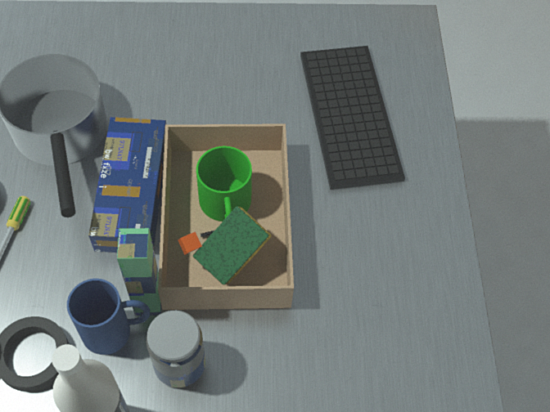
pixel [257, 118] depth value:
4.6 ft
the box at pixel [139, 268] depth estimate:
3.4 ft
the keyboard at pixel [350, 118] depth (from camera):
4.5 ft
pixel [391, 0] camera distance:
8.1 ft
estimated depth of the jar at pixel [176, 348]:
3.4 ft
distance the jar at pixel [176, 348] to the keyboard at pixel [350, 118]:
1.8 ft
